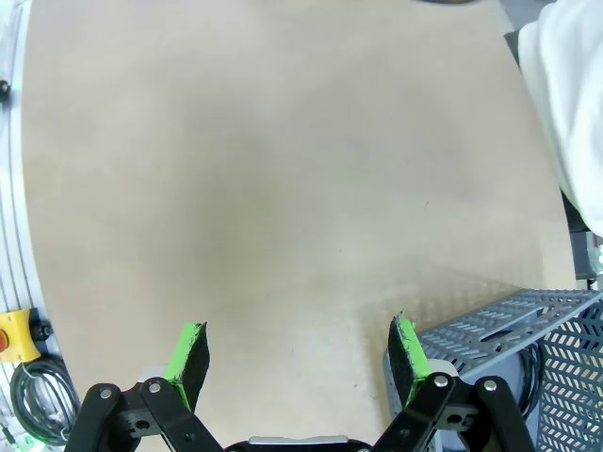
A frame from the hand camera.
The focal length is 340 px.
- measured depth of point (74, 24): 277 mm
- the yellow button located at (14, 333) z-depth: 335 mm
- the white sleeve located at (565, 113) depth from viewpoint: 303 mm
